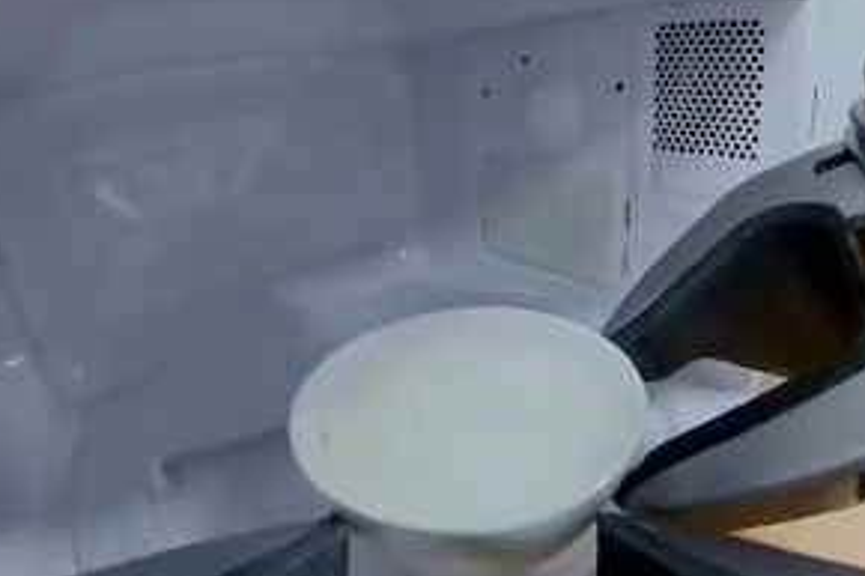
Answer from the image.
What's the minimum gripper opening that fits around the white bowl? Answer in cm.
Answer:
8.4 centimeters
